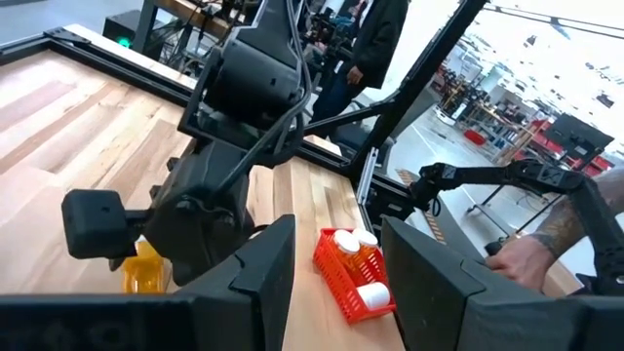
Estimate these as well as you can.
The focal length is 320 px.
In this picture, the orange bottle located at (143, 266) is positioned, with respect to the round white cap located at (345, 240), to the left.
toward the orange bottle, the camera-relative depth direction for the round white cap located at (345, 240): closer
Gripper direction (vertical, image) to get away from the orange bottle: up.
